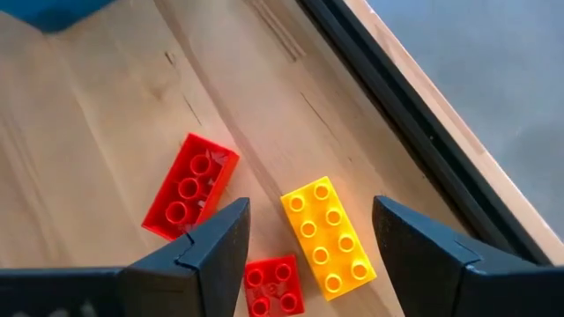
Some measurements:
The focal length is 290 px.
Q1. Is it false that the red block at (187,199) sits right of the photo's centre?
A1. yes

Q2. A crop window starts centred on the image; to bring it closer to the blue bin at (51,14), should it slide right or left?
A2. left

Q3. If the photo were mistakenly rotated 180 degrees and then flipped top-to-bottom, which side of centre would the blue bin at (51,14) be on, left or right?
A3. right

Q4. Suppose the photo fades out column by column, beginning on the right. Is the red block at (187,199) gone before the middle of the picture?
A4. no

